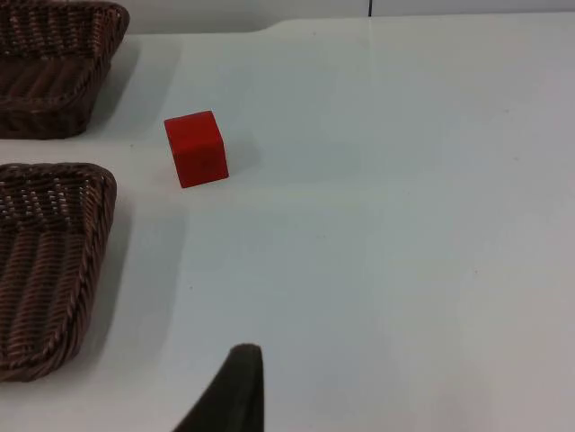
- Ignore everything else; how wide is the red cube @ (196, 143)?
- ~4.8 centimeters.
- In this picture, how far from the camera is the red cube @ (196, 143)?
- ~51.3 centimeters.
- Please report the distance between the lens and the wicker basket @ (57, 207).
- ~48.7 centimeters.
